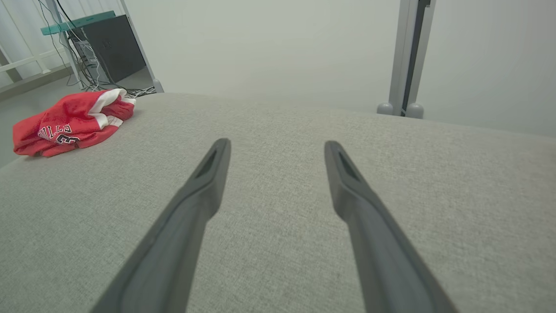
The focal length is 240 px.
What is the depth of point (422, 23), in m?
0.51
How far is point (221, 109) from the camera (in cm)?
44.7
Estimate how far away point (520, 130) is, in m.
0.51
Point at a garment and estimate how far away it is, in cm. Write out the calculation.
Position in the image: (71, 121)
Edges: (66, 95), (80, 148)
Apparent size = sqrt((80 - 66)**2 + (148 - 95)**2) = 55 px
Real size ~ 8.9 cm
Depth = focal length * real size / apparent size = 240 * 8.9 / 55 = 38.8 cm
